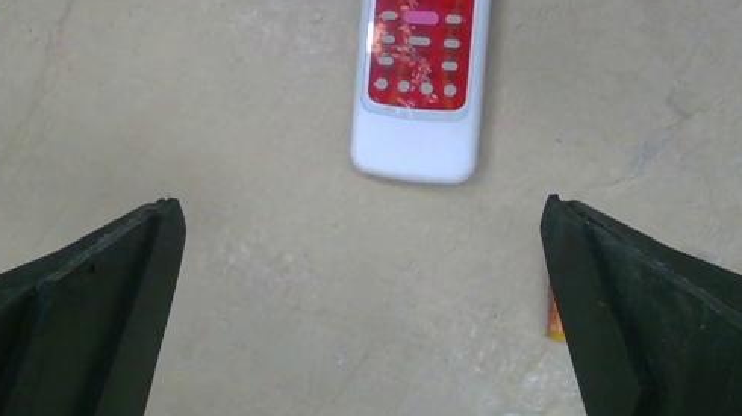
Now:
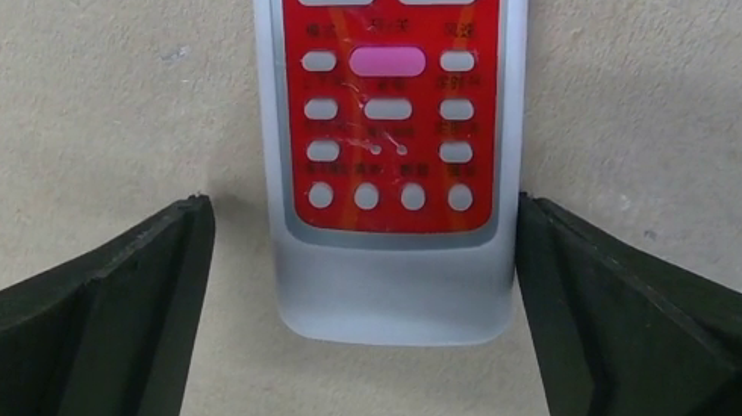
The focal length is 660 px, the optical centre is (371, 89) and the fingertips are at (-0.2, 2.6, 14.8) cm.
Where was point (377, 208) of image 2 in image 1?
[408, 93]
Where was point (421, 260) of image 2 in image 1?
[429, 126]
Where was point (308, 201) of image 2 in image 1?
[374, 87]
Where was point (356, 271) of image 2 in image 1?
[395, 130]
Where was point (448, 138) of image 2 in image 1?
[447, 58]
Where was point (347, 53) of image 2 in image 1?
[403, 12]
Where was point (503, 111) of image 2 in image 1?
[474, 46]
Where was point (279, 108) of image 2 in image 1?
[368, 36]
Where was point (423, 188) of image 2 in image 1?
[432, 85]
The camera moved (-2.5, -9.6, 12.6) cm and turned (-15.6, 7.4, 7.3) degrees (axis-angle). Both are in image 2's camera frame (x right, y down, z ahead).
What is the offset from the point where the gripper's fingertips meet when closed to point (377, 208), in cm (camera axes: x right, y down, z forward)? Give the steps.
Same point in image 1: (408, 93)
Lens distortion: small
With the camera's turn undone = (408, 93) rotated by (15.6, -7.4, -7.3) degrees = (311, -90)
Disparity in y = -90 - 208 = -298 px
Pixels from centre = -90 - 89 = -179 px
Depth = (focal length × move down - pixels from centre × move ahead) / disparity = (660 × (-9.6) - (-179) × 12.6) / (-298) = (-6336 - (-2255.4)) / (-298) = -4080.6 / (-298) = 13.7 cm
Right of the camera = (x - centre x) × depth / focal length = (377 - 371) × 13.7 / 660 = 0.1 cm
Down from the camera = (y - centre y) × depth / focal length = (208 - 89) × 13.7 / 660 = 2.5 cm
From the fingertips = (right, down, depth) - fingertips = (0.1, 2.5, 13.7) - (-0.2, 2.6, 14.8) = (0.3, -0.1, -1.1) cm
Between the fingers? yes
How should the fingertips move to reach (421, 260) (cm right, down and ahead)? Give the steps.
Same point in image 1: (429, 126)
Lens distortion: small
With the camera's turn undone = (429, 126) rotated by (15.6, -7.4, -7.3) degrees = (336, -58)
Disparity in y = -58 - 260 = -318 px
Pixels from centre = -58 - 89 = -147 px
Depth = (focal length × move down - pixels from centre × move ahead) / disparity = (660 × (-9.6) - (-147) × 12.6) / (-318) = (-6336 - (-1852.2)) / (-318) = -4483.8 / (-318) = 14.1 cm
Right of the camera = (x - centre x) × depth / focal length = (421 - 371) × 14.1 / 660 = 1.1 cm
Down from the camera = (y - centre y) × depth / focal length = (260 - 89) × 14.1 / 660 = 3.7 cm
From the fingertips = (right, down, depth) - fingertips = (1.1, 3.7, 14.1) - (-0.2, 2.6, 14.8) = (1.3, 1.1, -0.7) cm
Between the fingers? yes
